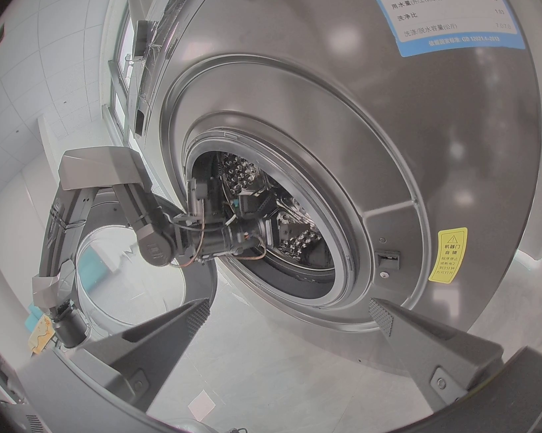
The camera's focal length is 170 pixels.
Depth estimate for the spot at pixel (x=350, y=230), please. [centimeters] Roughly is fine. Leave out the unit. 13
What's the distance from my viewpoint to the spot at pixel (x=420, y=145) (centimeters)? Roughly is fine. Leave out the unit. 6
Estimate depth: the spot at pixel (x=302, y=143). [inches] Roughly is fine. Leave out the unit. 5
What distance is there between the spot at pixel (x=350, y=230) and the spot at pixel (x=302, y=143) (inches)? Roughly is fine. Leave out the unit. 3
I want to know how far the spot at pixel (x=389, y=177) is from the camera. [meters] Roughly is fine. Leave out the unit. 0.09
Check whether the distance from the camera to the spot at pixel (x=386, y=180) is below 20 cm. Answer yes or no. Yes.
